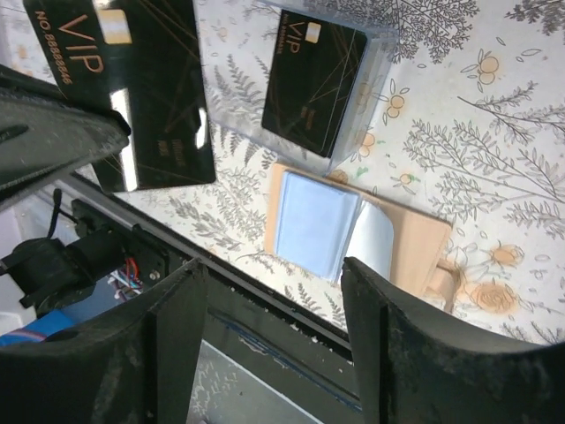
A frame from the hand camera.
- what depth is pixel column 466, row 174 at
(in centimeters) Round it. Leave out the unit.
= 27
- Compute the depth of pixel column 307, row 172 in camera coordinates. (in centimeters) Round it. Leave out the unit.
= 34
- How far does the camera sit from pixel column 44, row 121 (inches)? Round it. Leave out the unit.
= 6
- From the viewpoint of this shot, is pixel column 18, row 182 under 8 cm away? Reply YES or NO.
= NO
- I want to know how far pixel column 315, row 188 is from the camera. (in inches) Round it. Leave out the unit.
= 13
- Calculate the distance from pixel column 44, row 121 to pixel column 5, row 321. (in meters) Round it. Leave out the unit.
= 0.37
